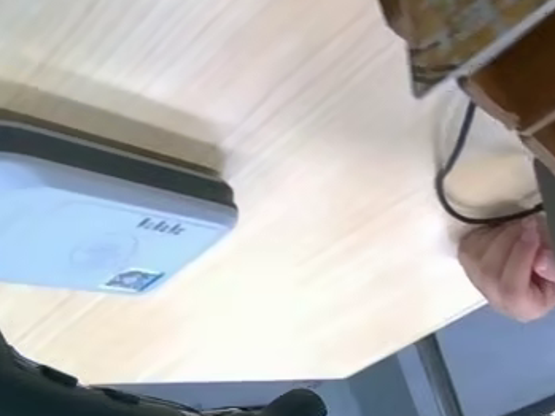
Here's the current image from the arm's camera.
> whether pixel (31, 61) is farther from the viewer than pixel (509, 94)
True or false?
true
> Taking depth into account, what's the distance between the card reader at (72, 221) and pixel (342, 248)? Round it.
21 cm
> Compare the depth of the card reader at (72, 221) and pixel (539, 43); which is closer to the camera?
pixel (539, 43)
